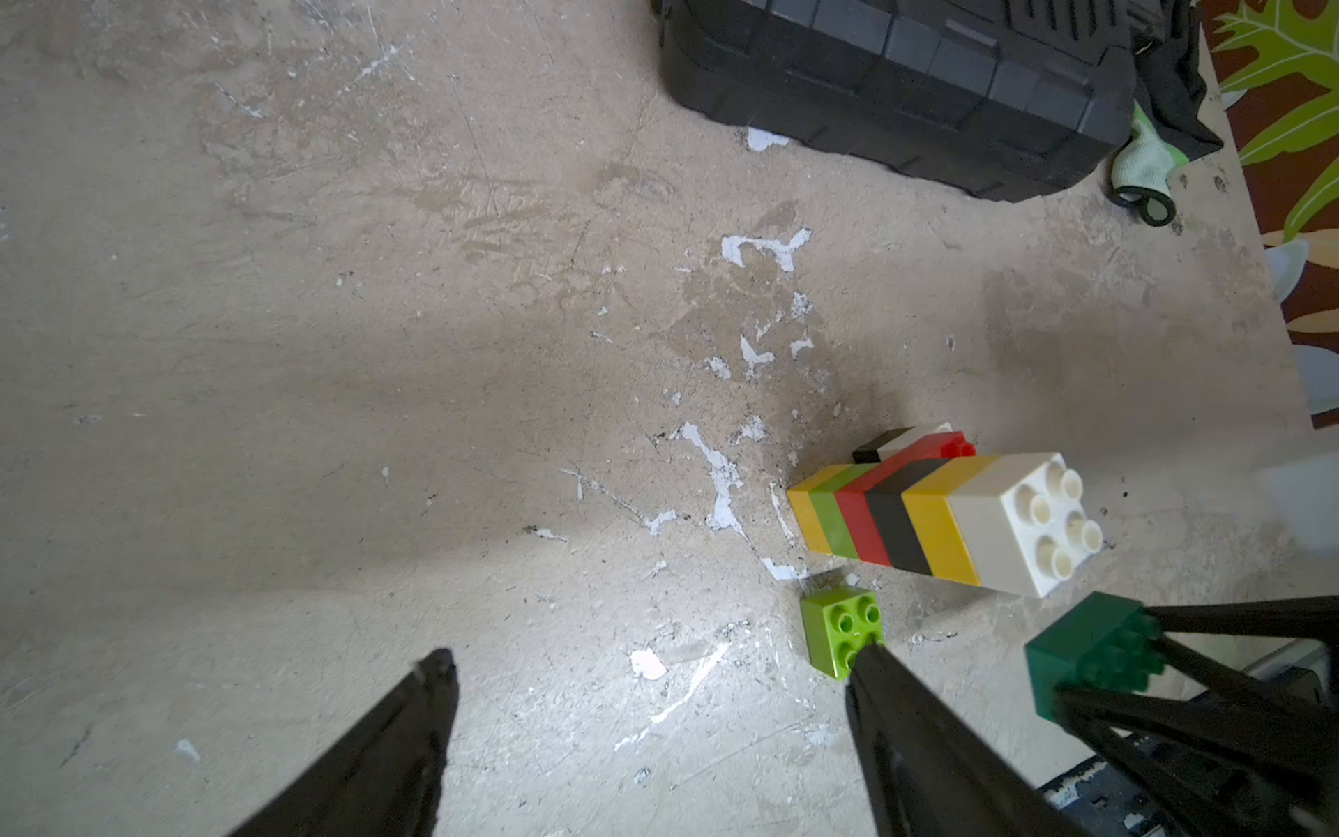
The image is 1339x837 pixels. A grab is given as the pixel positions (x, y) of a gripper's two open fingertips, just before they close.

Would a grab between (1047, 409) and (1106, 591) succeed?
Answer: No

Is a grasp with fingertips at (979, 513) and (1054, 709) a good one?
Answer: No

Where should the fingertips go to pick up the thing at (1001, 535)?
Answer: [[966, 391], [1027, 608]]

